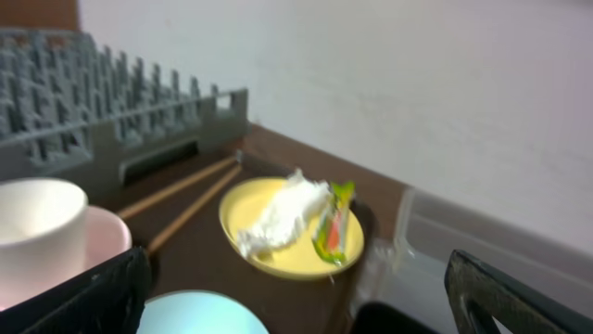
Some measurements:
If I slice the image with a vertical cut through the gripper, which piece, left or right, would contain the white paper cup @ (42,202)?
left
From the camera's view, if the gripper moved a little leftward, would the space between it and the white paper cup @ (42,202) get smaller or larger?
smaller
